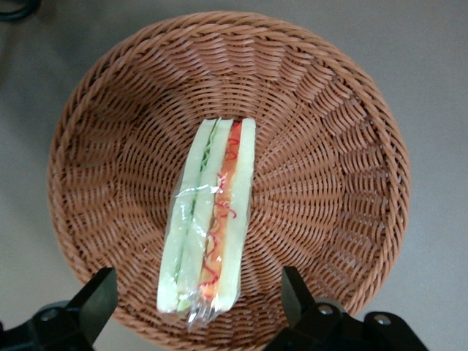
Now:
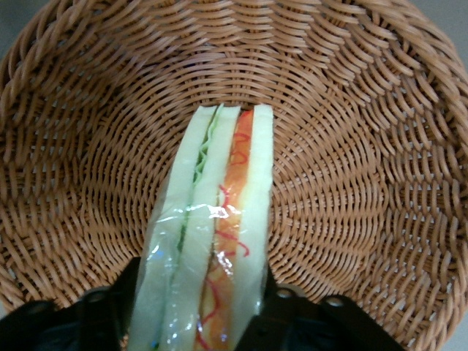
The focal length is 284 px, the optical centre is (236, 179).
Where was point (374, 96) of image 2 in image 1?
[329, 111]
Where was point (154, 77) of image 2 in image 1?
[171, 98]
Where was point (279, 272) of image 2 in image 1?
[264, 241]
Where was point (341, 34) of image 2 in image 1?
[301, 69]
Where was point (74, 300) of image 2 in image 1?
[113, 261]
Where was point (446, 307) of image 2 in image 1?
[379, 261]
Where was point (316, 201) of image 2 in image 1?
[289, 187]
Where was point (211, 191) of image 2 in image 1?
[212, 177]
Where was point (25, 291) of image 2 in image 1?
[81, 251]
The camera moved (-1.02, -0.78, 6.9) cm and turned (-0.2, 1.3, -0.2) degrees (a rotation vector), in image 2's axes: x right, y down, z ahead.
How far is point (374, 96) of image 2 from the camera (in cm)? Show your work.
Same point in image 1: (329, 111)
Lens distortion: small
With the camera's turn undone = (329, 111) rotated by (0.2, -1.3, 0.2) degrees = (322, 111)
Shift in x = 322 − 374 = -52 px
Pixels from centre = 322 − 236 = 86 px
Depth = (focal length × move right − pixels from centre × move ahead) / shift = (284 × (-1.02) − 86 × 6.9) / (-52) = (-289.68 − 593.4) / (-52) = -883.08 / (-52) = 17.0 cm
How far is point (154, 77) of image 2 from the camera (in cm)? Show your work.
Same point in image 1: (171, 98)
Lens distortion: small
With the camera's turn undone = (171, 98) rotated by (0.2, -1.3, 0.2) degrees = (164, 96)
Shift in y = 96 − 77 = 19 px
Pixels from centre = 96 − 179 = -83 px
Depth = (focal length × move down − pixels from centre × move ahead) / shift = (284 × (-0.78) − (-83) × 6.9) / 19 = (-221.52 − (-572.7)) / 19 = 351.18 / 19 = 18.5 cm
